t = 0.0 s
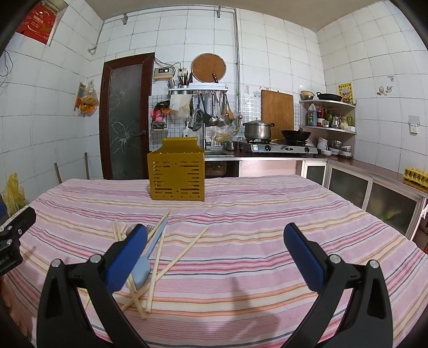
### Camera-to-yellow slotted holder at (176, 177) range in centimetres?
42.9

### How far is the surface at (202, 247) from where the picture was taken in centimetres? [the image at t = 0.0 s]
25.4

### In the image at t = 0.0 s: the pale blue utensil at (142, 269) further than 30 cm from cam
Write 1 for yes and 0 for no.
0

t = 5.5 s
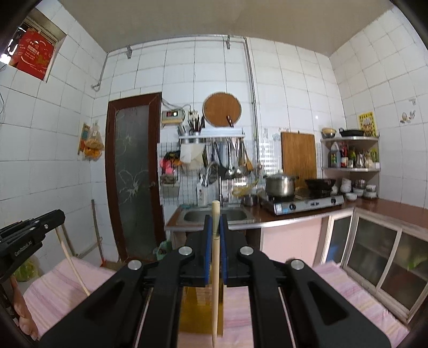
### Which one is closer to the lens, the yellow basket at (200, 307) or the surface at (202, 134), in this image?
yellow basket at (200, 307)

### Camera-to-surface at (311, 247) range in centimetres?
110.6

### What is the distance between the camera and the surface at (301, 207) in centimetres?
107.3

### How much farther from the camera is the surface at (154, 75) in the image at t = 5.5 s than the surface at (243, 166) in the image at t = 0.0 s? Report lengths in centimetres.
22.0

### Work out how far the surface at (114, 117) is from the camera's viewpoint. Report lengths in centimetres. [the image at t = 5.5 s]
147.9

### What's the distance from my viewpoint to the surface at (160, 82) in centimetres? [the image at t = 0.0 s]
148.3

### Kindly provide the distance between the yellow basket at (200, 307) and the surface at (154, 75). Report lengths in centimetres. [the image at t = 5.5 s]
191.3

